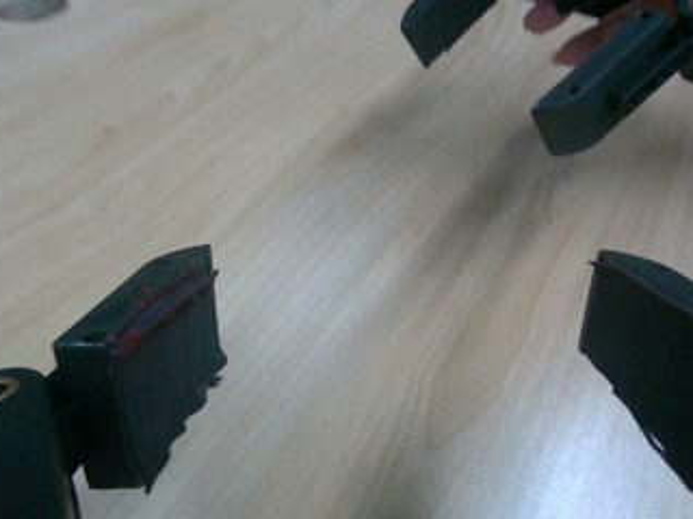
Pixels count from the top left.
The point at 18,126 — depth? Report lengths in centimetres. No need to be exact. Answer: 26 cm.
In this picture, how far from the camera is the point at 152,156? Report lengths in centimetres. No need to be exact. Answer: 25 cm.
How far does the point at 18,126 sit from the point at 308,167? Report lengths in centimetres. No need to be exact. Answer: 16 cm.
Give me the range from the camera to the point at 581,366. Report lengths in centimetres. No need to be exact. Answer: 17 cm.
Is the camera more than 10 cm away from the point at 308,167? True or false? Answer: True.
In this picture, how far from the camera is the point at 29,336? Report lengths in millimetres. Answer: 178 mm.
